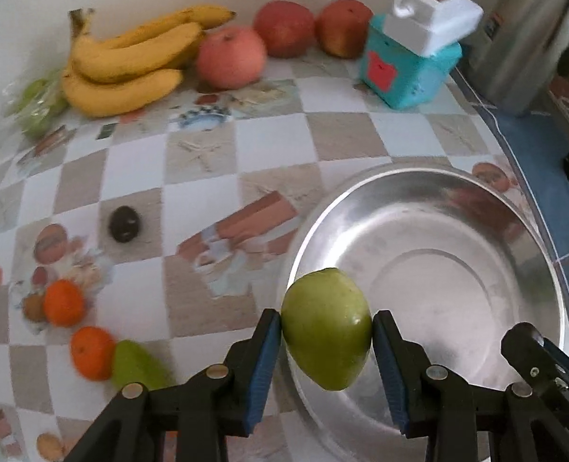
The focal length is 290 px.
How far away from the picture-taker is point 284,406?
0.168 m

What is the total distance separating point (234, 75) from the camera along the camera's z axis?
0.256 metres

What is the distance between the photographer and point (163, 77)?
0.257 metres

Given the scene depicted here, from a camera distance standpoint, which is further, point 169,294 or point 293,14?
point 293,14

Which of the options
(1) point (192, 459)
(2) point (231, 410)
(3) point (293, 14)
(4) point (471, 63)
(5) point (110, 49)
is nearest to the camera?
(1) point (192, 459)

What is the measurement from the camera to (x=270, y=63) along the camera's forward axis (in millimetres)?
306

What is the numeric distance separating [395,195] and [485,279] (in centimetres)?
10.6

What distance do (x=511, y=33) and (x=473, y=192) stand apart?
254mm

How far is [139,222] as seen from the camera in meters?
0.209

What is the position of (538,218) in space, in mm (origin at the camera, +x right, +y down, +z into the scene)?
(269, -16, 225)

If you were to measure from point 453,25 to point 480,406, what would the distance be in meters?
0.271

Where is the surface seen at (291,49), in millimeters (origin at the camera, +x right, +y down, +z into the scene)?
(2, -211, 293)

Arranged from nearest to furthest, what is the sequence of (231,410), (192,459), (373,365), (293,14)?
1. (192,459)
2. (231,410)
3. (373,365)
4. (293,14)

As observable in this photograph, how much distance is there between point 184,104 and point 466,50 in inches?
17.66

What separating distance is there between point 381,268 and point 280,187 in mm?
101

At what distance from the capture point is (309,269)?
190mm

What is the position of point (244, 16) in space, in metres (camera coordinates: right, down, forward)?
(-0.066, -0.292, 0.319)

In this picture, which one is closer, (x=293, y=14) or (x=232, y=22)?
(x=293, y=14)

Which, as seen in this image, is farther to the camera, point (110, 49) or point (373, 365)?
point (110, 49)

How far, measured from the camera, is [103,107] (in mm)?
256

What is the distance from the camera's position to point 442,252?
0.210 metres

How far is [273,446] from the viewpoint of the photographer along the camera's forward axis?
0.156 metres

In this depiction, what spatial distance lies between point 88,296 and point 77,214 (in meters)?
0.080
